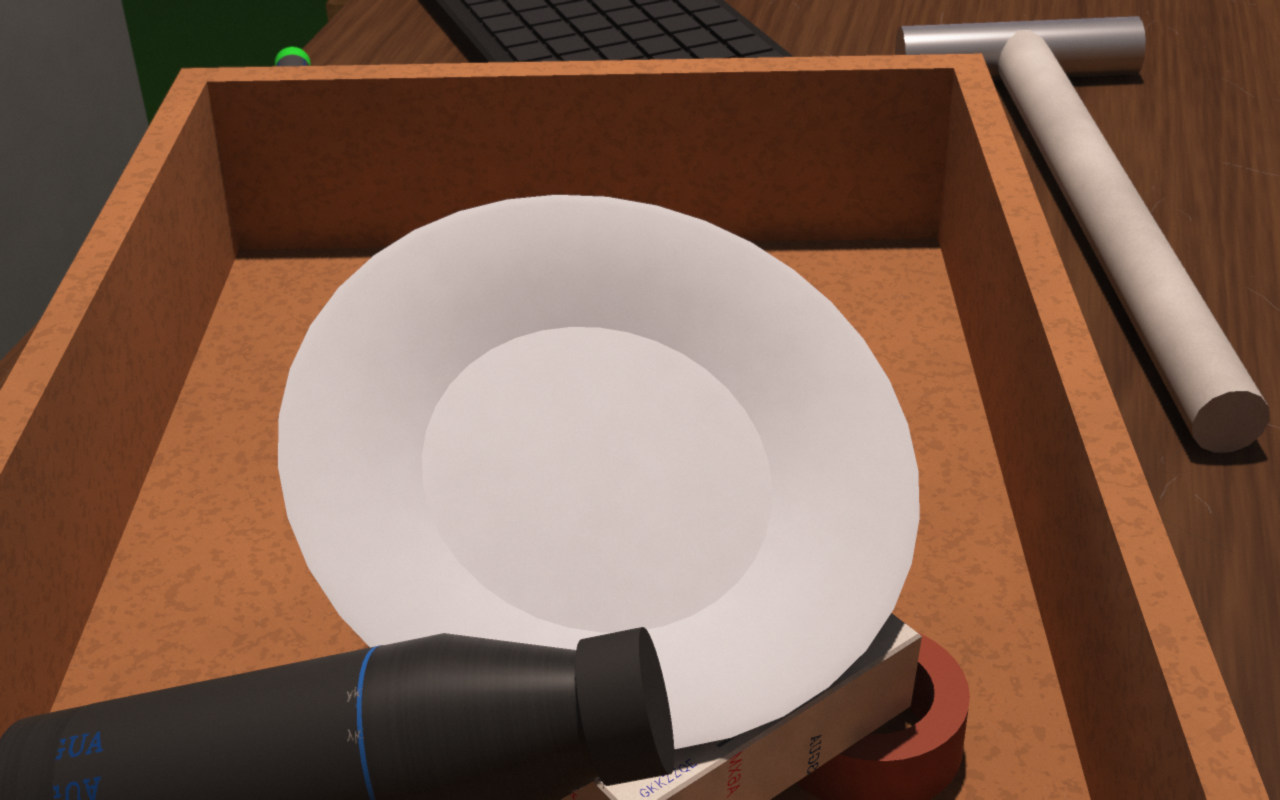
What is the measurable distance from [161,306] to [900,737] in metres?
0.291

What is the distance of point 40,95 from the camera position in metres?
1.157

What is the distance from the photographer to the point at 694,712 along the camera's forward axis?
373 mm

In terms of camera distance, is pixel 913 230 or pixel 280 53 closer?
pixel 913 230

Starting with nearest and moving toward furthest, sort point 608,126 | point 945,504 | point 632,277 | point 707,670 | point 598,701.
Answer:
point 598,701 < point 707,670 < point 632,277 < point 945,504 < point 608,126

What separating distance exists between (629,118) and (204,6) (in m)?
2.619

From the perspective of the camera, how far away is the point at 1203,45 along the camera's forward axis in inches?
31.28

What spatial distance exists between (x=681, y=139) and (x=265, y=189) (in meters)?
0.162

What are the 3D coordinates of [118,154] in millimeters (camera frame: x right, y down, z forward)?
(-402, -189, 1267)

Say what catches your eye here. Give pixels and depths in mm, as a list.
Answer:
- hammer [1113, 206]: 619 mm
- plate [603, 452]: 420 mm

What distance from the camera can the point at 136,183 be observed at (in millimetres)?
546

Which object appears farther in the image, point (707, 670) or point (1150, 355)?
point (1150, 355)

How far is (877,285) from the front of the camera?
618mm

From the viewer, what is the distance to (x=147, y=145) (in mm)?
568

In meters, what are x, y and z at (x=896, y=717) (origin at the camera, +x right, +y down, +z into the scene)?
(0.069, 0.085, 0.441)

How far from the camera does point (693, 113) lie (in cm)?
61.5

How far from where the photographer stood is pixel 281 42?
2.889 m

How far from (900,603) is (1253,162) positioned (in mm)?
328
